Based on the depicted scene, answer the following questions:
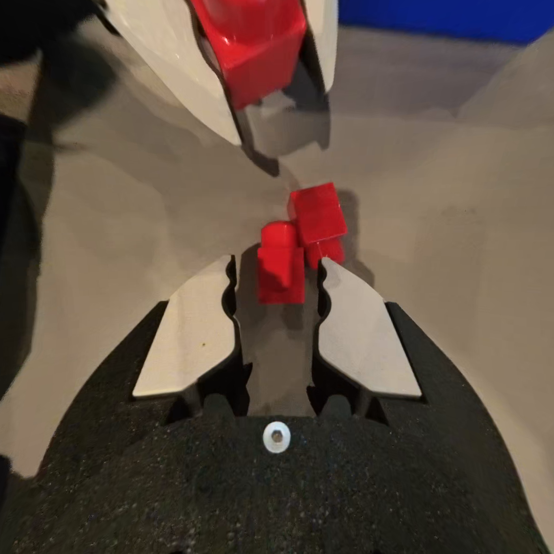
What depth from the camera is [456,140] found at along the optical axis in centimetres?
20.4

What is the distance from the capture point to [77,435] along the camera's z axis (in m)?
0.05

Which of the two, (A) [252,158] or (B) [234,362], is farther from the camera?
(A) [252,158]

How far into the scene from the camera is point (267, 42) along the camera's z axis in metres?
0.08

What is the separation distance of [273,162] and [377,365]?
0.586 feet

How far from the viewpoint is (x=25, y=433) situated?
0.17 metres

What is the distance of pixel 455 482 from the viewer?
0.04m

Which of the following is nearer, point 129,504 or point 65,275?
point 129,504

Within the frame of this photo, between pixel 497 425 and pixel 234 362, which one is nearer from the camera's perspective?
pixel 234 362

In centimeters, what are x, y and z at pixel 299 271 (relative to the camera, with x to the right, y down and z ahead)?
(1.6, -0.4, 15.7)

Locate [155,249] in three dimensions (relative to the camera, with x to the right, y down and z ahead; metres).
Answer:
(-0.096, -0.022, 0.184)

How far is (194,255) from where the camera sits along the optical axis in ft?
0.61

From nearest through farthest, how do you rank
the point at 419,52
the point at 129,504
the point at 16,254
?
the point at 129,504 < the point at 16,254 < the point at 419,52

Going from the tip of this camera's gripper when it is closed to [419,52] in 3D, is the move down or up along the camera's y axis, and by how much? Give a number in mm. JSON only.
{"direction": "up", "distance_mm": 191}

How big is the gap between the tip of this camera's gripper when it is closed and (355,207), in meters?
0.10

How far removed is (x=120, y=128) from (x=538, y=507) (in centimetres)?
45.6

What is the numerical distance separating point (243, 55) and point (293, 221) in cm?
10.7

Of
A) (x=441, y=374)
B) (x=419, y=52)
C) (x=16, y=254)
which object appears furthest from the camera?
(x=419, y=52)

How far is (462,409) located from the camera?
5.7 cm

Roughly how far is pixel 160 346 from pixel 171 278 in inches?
4.78

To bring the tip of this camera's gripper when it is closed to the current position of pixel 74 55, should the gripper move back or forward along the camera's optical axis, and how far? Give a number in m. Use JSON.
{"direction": "forward", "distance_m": 0.048}

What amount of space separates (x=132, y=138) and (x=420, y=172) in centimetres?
24.3

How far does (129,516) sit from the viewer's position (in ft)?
0.13

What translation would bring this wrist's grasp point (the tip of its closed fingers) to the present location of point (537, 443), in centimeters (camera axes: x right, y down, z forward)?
(21.2, 14.6, 4.7)

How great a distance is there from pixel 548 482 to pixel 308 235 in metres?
0.28

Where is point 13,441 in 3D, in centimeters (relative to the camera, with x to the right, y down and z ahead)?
(-19.2, 12.0, 16.9)

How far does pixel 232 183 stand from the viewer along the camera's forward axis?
0.627 ft
